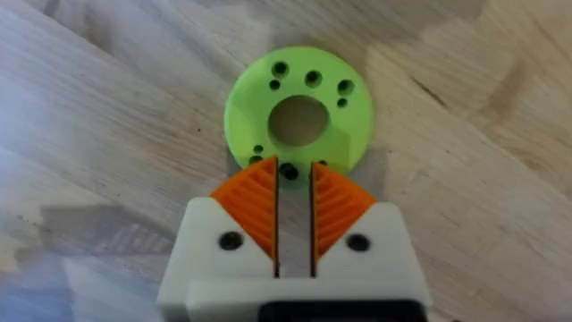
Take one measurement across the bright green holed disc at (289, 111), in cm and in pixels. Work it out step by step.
Real span ≈ 9.2 cm
Opposite edges: (235, 85), (366, 149)
Apparent span = √((366 - 235)² + (149 - 85)²) = 146 px
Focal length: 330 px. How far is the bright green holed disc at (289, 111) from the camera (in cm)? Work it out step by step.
Distance from the camera = focal length · real span / apparent span = 330 · 9.2 / 146 = 20.8 cm
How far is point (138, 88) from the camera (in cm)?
19.9
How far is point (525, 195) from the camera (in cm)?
23.7
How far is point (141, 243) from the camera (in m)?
0.241
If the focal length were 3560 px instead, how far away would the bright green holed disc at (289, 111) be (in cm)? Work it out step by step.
Distance from the camera = focal length · real span / apparent span = 3560 · 9.2 / 146 = 224.3 cm
